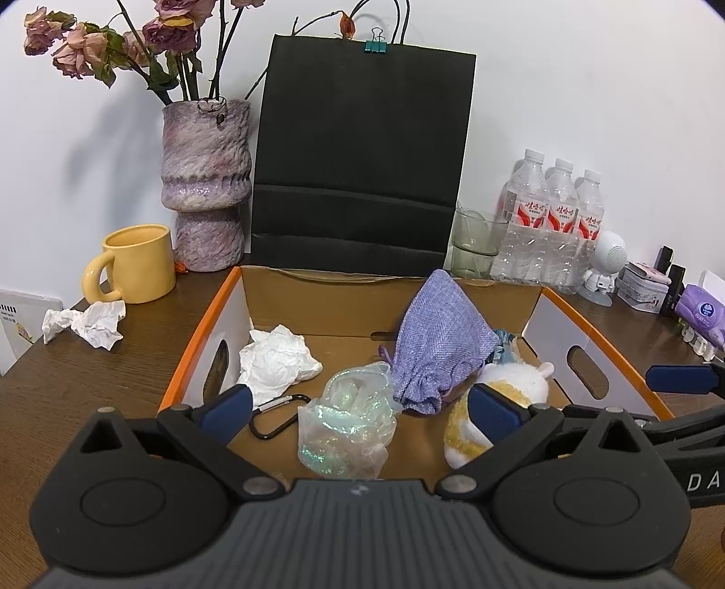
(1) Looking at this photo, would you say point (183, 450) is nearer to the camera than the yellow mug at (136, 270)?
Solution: Yes
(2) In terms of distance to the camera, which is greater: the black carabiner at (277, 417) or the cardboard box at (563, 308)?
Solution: The cardboard box
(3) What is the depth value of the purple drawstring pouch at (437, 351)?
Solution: Roughly 262 mm
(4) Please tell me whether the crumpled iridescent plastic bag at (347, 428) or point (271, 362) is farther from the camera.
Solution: Point (271, 362)
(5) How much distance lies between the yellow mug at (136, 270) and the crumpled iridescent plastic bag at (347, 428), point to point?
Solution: Roughly 320 mm
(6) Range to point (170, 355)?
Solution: Roughly 284 mm
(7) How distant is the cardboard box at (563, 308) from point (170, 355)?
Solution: Roughly 397 mm
